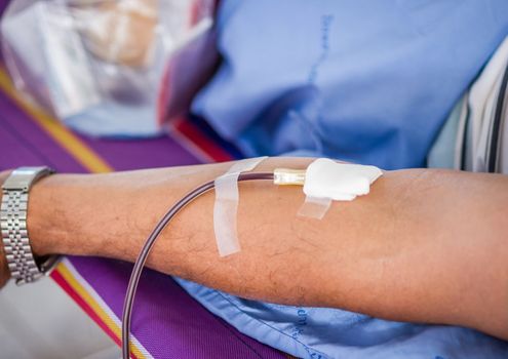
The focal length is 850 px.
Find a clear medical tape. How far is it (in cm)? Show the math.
Position in the image: (229, 205)
Endpoints: (221, 255), (238, 161)
Apparent size = √((238 − 221)² + (255 − 161)²) = 96 px
Actual size ≈ 7.3 cm
Distance from the camera = focal length × actual size / apparent size = 850 × 7.3 / 96 = 64.6 cm
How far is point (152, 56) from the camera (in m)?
0.902
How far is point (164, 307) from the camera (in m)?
0.697
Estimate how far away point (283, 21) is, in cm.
81.9
